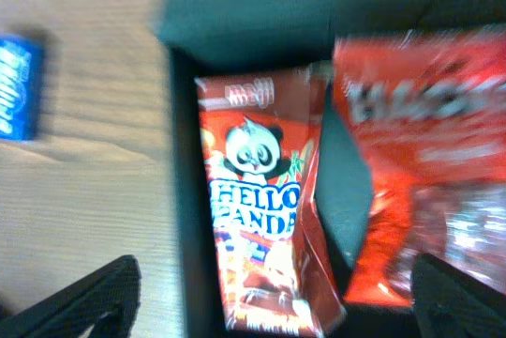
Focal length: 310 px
<question>What is the vertical displacement of the blue packet located at x=9, y=67 from the gripper axis in the end effector's frame? No need to be exact.</question>
<answer>5 centimetres up</answer>
<question>In gripper-forward terms, how far away is the red packet located at x=453, y=99 from the tips? No need to be exact.</question>
<answer>~7 centimetres</answer>
<question>Horizontal alignment with the blue packet located at x=9, y=67 requires moving which way, left or right?</question>
<answer>left</answer>
<question>How far ahead of your fingertips is the blue packet located at x=9, y=67, counting only the way the gripper faces? No need to be exact.</question>
<answer>~16 centimetres</answer>
<question>Is it a move to the right to line the TCP up with the red packet located at x=453, y=99? Answer yes or no.</question>
<answer>yes</answer>
<question>Compute the up-down displacement of the red packet located at x=453, y=99 from the gripper's pointing axis in the gripper's own frame. No need to be exact.</question>
<answer>4 centimetres up</answer>
